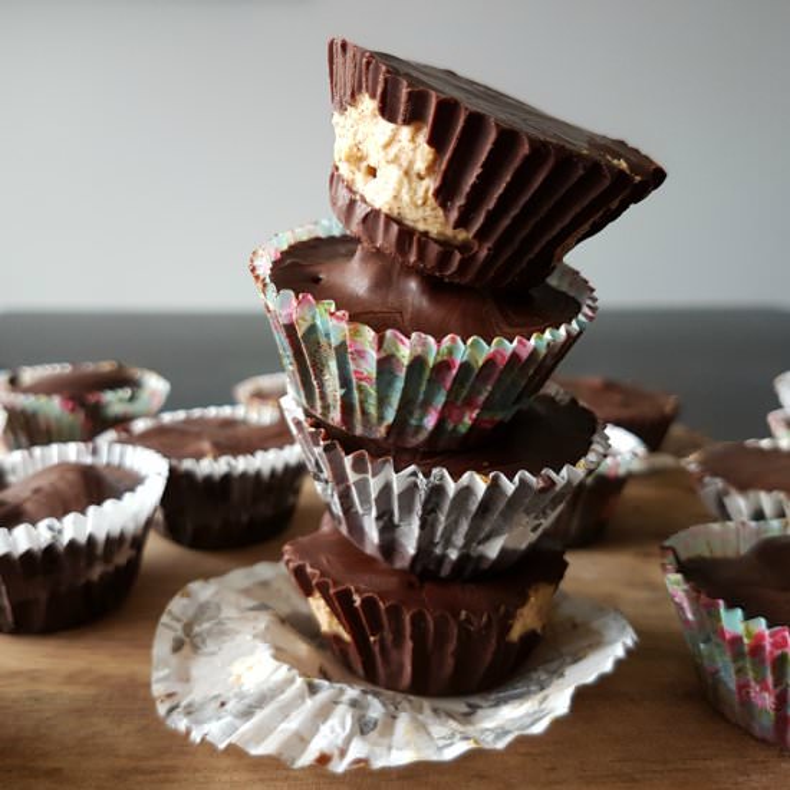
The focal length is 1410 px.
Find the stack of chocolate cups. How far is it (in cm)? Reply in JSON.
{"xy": [440, 368], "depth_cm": 26.4}
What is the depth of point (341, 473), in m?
0.282
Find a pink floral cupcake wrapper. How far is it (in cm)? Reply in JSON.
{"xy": [411, 364], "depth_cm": 26.3}
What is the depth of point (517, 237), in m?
0.261
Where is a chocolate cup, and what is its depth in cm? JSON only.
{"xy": [487, 171], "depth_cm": 25.2}
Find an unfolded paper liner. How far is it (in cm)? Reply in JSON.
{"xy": [328, 710], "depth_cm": 27.9}
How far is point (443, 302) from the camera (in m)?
0.267
